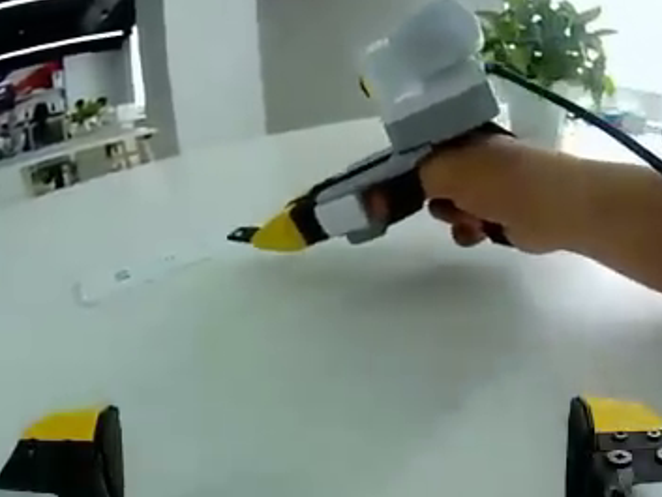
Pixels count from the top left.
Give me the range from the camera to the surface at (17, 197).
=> In camera coordinates, the surface at (17, 197) has a depth of 158.8 centimeters.
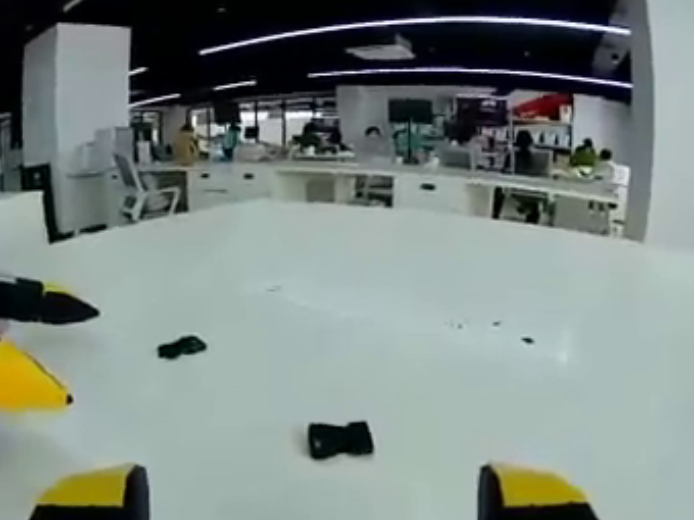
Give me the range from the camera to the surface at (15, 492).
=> In camera coordinates, the surface at (15, 492) has a depth of 12.6 centimeters.
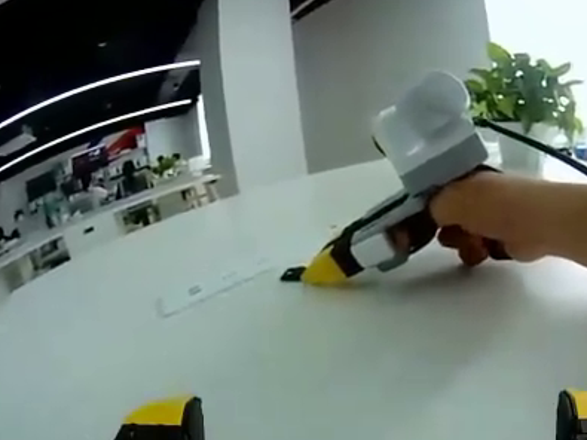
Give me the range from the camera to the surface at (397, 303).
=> In camera coordinates, the surface at (397, 303) has a depth of 22.6 centimeters.
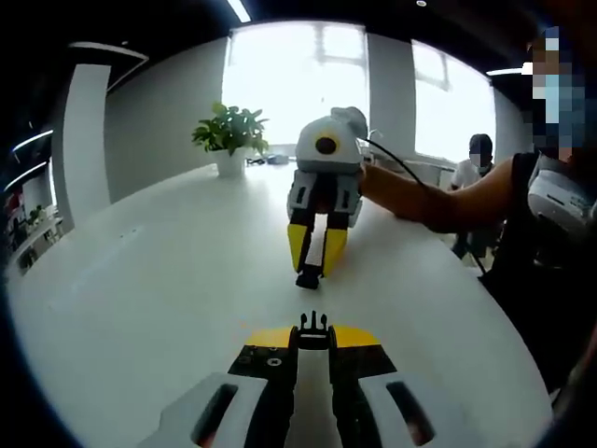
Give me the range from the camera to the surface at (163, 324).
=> In camera coordinates, the surface at (163, 324) has a depth of 13.5 centimeters.
